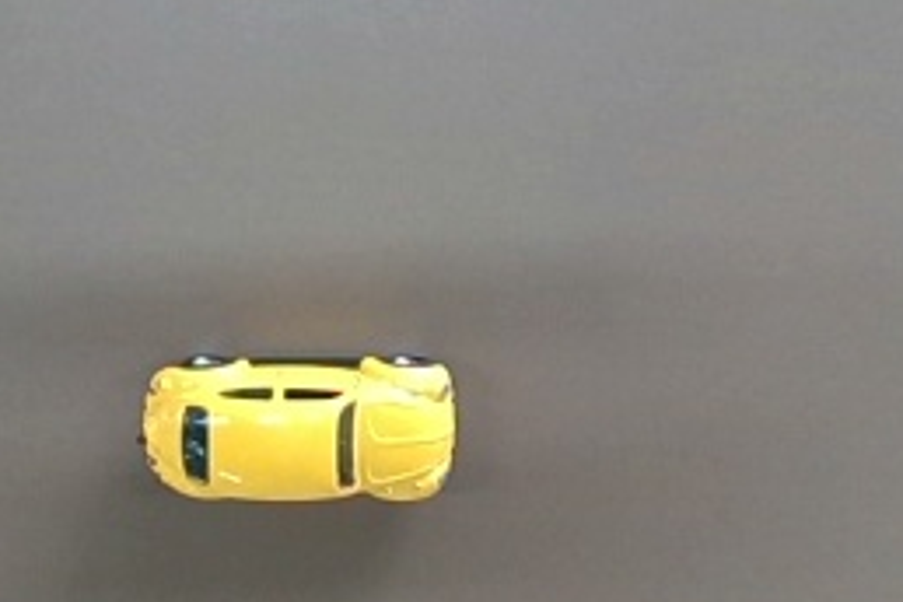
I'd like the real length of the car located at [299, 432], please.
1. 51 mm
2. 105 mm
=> 2
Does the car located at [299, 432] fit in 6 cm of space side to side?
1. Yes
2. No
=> 1
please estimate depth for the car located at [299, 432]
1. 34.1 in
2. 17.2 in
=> 2
